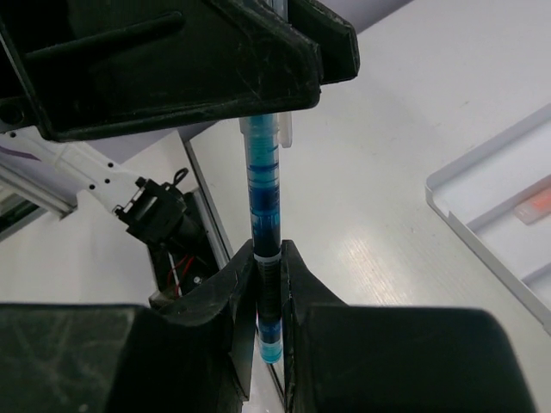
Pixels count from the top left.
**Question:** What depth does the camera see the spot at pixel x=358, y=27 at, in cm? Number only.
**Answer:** 74.0

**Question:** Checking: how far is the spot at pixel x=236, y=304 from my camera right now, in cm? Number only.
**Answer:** 8.2

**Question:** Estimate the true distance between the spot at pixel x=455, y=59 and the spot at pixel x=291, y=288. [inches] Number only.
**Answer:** 24.8

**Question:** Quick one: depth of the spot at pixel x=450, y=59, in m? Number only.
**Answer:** 0.579

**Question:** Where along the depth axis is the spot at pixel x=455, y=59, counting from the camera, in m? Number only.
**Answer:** 0.576

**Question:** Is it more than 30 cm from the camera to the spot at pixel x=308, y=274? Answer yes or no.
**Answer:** No

